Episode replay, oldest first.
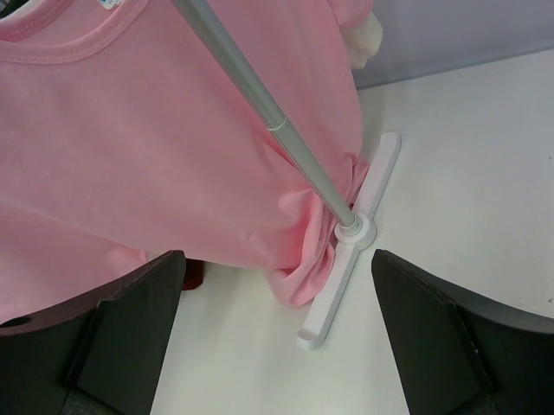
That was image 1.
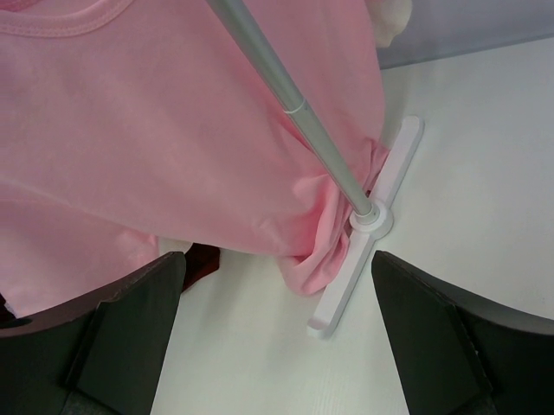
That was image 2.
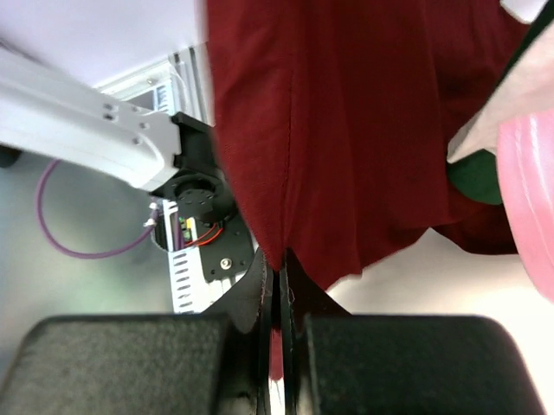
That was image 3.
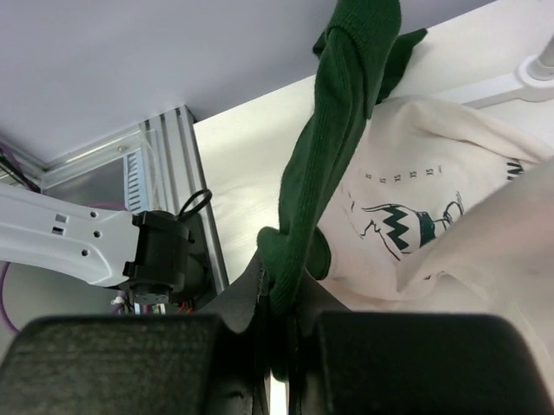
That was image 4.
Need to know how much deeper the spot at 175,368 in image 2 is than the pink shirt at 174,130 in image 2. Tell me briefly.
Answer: Close to 242 millimetres.
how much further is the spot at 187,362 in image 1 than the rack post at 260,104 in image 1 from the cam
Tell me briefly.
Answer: Around 243 millimetres deeper.
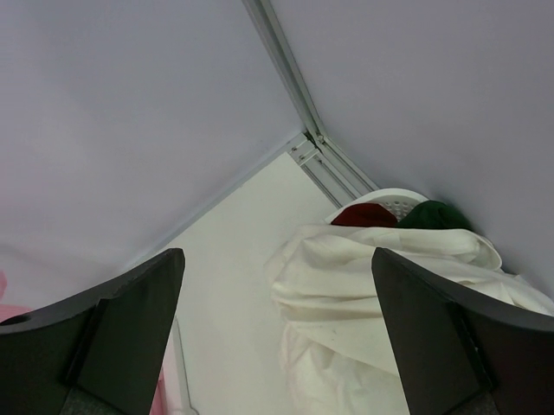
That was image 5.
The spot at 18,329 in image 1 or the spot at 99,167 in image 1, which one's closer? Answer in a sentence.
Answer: The spot at 18,329 in image 1 is the nearer one.
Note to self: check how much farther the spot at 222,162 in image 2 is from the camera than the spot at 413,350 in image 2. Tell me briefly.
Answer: About 252 millimetres further away.
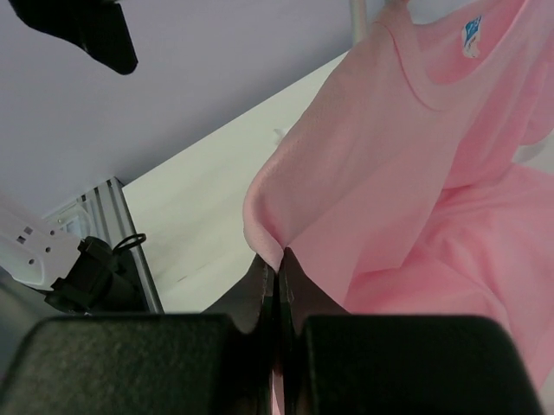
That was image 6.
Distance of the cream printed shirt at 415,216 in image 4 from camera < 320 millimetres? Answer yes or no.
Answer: No.
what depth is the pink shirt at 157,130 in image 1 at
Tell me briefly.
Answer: Estimated at 318 millimetres.
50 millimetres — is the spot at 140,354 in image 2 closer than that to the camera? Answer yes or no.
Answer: No.
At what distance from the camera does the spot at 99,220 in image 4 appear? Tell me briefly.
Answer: Somewhere near 293 millimetres.
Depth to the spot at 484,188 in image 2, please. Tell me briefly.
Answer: Roughly 454 millimetres from the viewpoint.
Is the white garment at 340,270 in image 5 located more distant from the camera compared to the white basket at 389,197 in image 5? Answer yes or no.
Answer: No.
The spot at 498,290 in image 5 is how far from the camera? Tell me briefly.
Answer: Close to 314 millimetres.
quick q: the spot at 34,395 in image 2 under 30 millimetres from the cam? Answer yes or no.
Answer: No.
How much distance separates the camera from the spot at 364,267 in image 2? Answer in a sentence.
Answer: The depth is 481 millimetres.
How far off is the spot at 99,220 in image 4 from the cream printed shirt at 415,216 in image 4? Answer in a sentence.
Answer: They're about 347 millimetres apart.
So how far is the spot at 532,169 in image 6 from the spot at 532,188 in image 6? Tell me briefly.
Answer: approx 39 millimetres
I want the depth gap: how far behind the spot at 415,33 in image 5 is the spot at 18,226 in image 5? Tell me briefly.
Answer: By about 276 millimetres.
